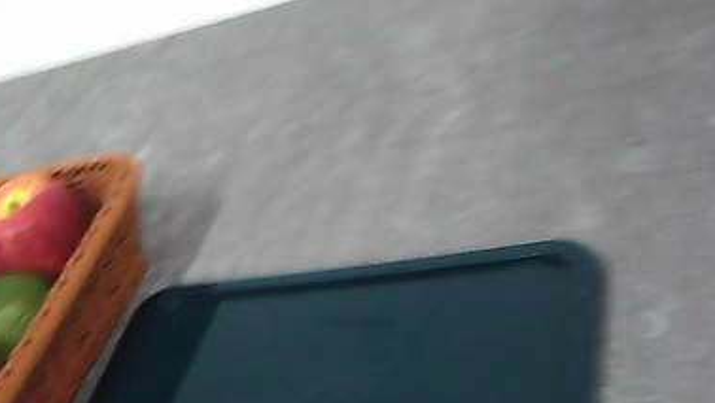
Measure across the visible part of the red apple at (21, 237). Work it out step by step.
True size: about 6.4 cm
Endpoints: (1, 272), (55, 182)
Size in pixels = sqrt((55 - 1)^2 + (272 - 182)^2) = 105 px
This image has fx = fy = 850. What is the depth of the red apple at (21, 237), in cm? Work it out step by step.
Depth = focal length * true size / size in pixels = 850 * 6.4 / 105 = 51.8 cm
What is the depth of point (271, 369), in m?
0.432
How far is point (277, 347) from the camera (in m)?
0.442
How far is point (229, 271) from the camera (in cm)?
51.1
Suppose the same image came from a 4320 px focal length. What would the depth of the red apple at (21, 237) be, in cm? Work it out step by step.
Depth = focal length * true size / size in pixels = 4320 * 6.4 / 105 = 263.3 cm
